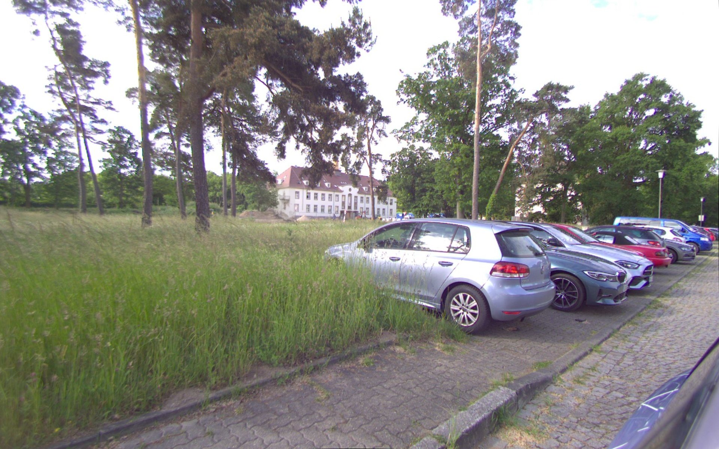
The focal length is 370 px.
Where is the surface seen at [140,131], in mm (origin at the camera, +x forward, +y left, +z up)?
(20452, 11806, 4691)

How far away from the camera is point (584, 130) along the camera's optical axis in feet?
187

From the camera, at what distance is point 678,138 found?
59.5 m

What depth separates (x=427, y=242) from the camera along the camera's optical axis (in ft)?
18.3

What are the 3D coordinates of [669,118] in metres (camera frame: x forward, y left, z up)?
(64.53, -54.56, 17.03)

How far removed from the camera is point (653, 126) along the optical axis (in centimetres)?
7017

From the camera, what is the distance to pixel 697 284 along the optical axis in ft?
31.8

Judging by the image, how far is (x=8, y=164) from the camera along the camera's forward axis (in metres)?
74.1

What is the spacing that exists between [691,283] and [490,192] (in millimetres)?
45149

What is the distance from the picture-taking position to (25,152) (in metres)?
79.2

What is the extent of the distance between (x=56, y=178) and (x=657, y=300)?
332ft

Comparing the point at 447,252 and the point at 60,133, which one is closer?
the point at 447,252

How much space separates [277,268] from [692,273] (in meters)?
13.9

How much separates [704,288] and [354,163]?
55.9 metres

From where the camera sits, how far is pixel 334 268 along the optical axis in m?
5.17

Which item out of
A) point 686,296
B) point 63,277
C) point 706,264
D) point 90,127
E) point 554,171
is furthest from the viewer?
point 554,171

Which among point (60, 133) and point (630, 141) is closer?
point (60, 133)

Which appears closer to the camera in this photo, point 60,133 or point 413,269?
point 413,269

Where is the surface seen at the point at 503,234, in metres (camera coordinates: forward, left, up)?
(4.85, -1.94, -0.18)

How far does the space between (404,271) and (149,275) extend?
318 centimetres

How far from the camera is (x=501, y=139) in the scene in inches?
2338

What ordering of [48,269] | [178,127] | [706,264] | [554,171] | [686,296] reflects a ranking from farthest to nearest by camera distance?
[554,171] → [706,264] → [686,296] → [178,127] → [48,269]

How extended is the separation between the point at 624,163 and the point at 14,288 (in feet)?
252
